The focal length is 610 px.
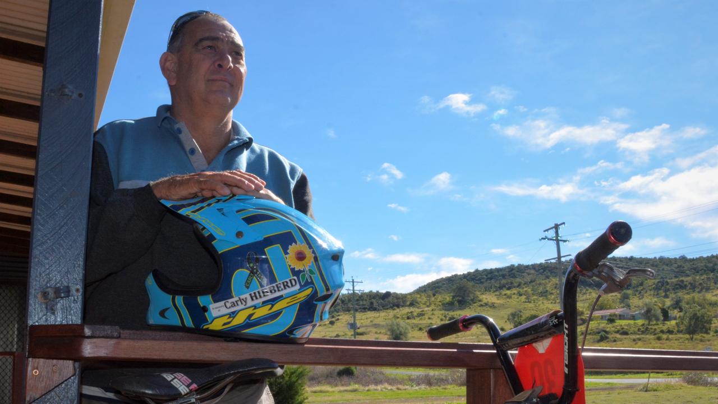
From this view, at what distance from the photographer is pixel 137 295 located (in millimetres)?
1783

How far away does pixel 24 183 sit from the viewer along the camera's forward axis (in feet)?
20.5

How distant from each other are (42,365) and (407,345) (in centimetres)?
115

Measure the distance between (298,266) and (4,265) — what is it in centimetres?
769

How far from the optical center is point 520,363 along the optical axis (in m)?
2.11

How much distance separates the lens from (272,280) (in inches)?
64.8

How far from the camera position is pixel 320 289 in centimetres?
170

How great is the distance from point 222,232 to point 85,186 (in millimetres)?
410

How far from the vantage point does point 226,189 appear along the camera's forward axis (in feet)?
4.96

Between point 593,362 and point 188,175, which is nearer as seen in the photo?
point 188,175

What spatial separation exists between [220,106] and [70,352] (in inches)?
45.8

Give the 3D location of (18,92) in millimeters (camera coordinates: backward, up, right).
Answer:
(-4621, 825, -2558)

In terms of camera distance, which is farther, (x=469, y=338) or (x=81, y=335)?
(x=469, y=338)

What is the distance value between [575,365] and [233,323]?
1001 mm

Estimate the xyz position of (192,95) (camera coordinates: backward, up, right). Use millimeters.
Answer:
(-2180, 377, -592)

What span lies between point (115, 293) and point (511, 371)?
1303mm

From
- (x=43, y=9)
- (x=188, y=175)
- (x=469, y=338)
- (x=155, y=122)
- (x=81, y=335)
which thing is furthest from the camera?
(x=469, y=338)

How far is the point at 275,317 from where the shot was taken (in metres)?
1.62

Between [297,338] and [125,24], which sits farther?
[125,24]

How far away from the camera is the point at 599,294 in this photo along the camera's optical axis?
5.90ft

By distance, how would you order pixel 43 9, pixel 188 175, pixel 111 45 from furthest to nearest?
pixel 111 45 > pixel 43 9 > pixel 188 175

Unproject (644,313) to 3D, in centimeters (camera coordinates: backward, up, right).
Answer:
(-5788, -1049, 2691)

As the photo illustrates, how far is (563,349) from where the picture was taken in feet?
6.31
